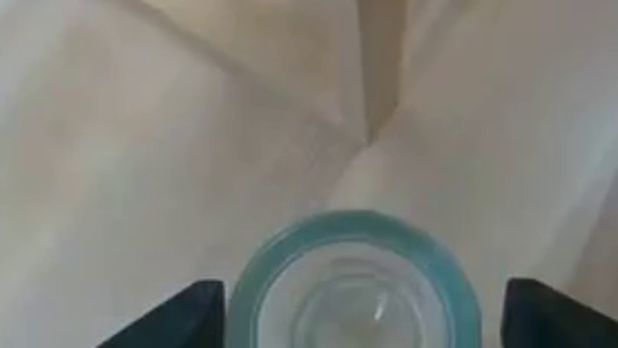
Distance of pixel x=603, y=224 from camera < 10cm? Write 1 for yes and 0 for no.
0
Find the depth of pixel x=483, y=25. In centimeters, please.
Around 24.5cm.
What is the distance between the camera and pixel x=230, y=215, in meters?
Around 0.238m.
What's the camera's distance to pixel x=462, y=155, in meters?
Around 0.235m.
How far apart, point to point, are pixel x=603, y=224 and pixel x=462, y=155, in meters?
Around 0.048m.
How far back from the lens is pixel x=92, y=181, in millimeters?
Around 245mm.
